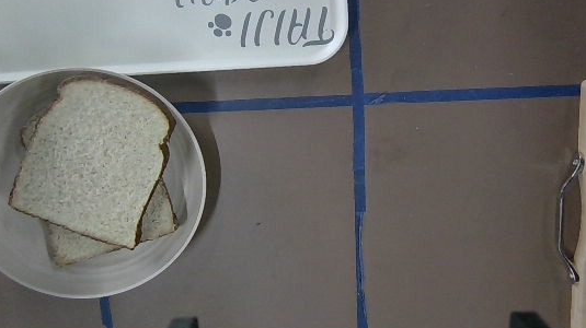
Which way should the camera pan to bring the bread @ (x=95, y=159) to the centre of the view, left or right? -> Left
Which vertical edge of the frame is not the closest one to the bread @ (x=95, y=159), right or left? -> Right
